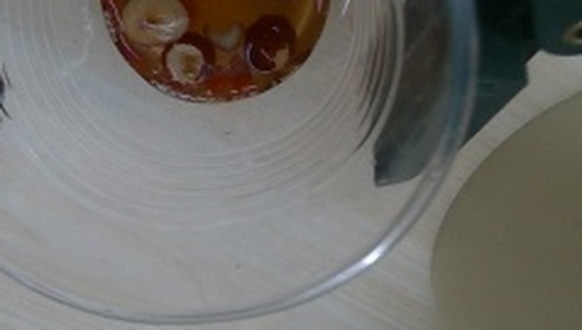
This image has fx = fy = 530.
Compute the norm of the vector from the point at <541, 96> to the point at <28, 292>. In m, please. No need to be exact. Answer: 0.19 m
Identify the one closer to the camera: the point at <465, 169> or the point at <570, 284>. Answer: The point at <570, 284>
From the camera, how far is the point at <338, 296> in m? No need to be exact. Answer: 0.20 m
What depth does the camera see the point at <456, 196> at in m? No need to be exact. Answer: 0.18 m
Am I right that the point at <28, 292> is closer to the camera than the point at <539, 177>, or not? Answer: No
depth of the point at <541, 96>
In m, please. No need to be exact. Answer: 0.17 m
